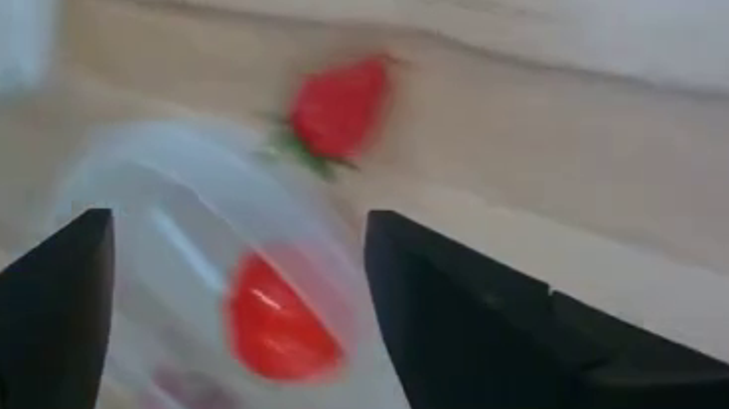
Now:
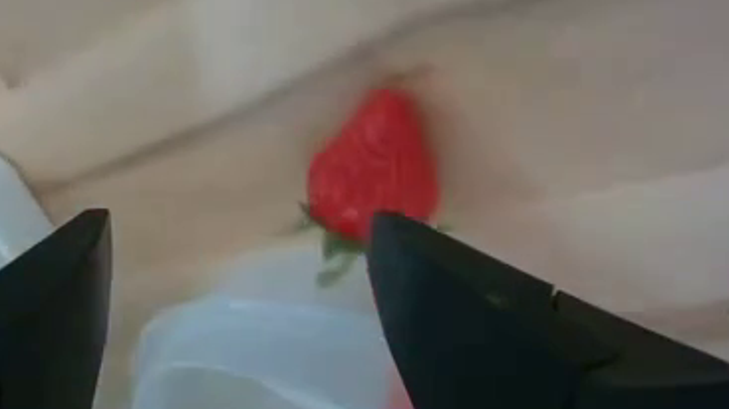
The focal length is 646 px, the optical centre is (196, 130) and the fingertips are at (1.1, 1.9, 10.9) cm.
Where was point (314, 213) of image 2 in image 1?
[293, 119]
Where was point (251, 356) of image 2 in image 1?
[194, 177]
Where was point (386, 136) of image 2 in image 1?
[362, 91]
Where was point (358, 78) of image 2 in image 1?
[361, 44]
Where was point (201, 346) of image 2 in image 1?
[160, 156]
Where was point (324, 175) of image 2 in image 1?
[308, 96]
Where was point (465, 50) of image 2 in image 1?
[439, 67]
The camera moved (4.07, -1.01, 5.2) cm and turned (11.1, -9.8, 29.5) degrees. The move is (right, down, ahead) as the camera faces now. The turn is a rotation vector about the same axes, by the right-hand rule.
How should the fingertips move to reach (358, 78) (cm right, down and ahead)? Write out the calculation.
Same point in image 1: (361, 44)
Lens distortion: small
With the camera's turn undone = (361, 44) rotated by (-11.1, 9.8, -29.5) degrees = (440, 62)
Parallax in x = 440 − 358 = 82 px
Pixels from centre = 440 − 196 = 244 px
Depth = (focal length × move right − pixels from centre × move ahead) ÷ parallax = (646 × 4.07 − 244 × 5.2) ÷ 82 = (2629.22 − 1268.8) ÷ 82 = 1360.42 ÷ 82 = 16.6 cm
Right of the camera = (x − centre x) × depth ÷ focal length = (358 − 196) × 16.6 ÷ 646 = 4.2 cm
Down from the camera = (y − centre y) × depth ÷ focal length = (78 − 130) × 16.6 ÷ 646 = -1.3 cm
From the fingertips = (right, down, depth) − fingertips = (4.2, -1.3, 16.6) − (1.1, 1.9, 10.9) = (3.1, -3.2, 5.7) cm
Is that point where the fingertips would close? no
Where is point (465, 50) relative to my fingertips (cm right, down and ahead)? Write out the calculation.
Same point in image 1: (439, 67)
Lens distortion: small
With the camera's turn undone = (439, 67) rotated by (-11.1, 9.8, -29.5) degrees = (528, 40)
Parallax in x = 528 − 465 = 63 px
Pixels from centre = 528 − 196 = 332 px
Depth = (focal length × move right − pixels from centre × move ahead) ÷ parallax = (646 × 4.07 − 332 × 5.2) ÷ 63 = (2629.22 − 1726.4) ÷ 63 = 902.82 ÷ 63 = 14.3 cm
Right of the camera = (x − centre x) × depth ÷ focal length = (465 − 196) × 14.3 ÷ 646 = 6.0 cm
Down from the camera = (y − centre y) × depth ÷ focal length = (50 − 130) × 14.3 ÷ 646 = -1.8 cm
From the fingertips = (right, down, depth) − fingertips = (6.0, -1.8, 14.3) − (1.1, 1.9, 10.9) = (4.9, -3.7, 3.4) cm
Is that point where the fingertips would close? no
